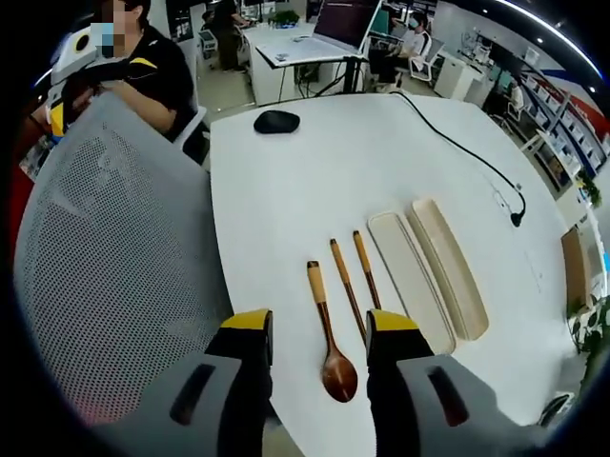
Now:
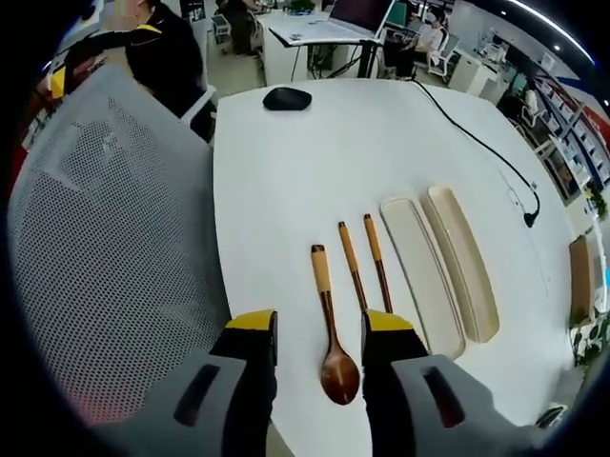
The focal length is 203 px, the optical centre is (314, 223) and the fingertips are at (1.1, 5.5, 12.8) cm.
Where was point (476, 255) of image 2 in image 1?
[460, 260]
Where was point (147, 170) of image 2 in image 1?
[149, 198]
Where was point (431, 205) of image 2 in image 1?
[415, 217]
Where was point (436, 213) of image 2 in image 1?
[420, 225]
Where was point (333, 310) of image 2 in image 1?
[329, 318]
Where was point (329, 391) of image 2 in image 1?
[330, 390]
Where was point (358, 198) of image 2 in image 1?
[346, 214]
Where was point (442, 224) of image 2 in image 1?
[426, 234]
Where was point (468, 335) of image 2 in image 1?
[458, 334]
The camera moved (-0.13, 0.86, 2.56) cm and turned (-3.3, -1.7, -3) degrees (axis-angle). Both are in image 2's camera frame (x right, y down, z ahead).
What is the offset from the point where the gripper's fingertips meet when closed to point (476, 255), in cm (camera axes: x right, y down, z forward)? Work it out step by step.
Same point in image 1: (460, 260)
Lens distortion: too large to triangulate
Estimated depth ≈ 21.4 cm
Right of the camera ≈ 22.5 cm
Down from the camera ≈ 4.5 cm
From the fingertips = (right, down, depth) - fingertips = (22.5, 4.5, 21.4) - (1.1, 5.5, 12.8) = (21.4, -1.0, 8.6) cm
Between the fingers? no
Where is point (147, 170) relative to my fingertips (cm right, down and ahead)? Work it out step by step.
Same point in image 1: (149, 198)
Lens distortion: too large to triangulate
Estimated depth ≈ 18.0 cm
Right of the camera ≈ -20.8 cm
Down from the camera ≈ -6.6 cm
From the fingertips = (right, down, depth) - fingertips = (-20.8, -6.6, 18.0) - (1.1, 5.5, 12.8) = (-21.9, -12.1, 5.2) cm
Between the fingers? no
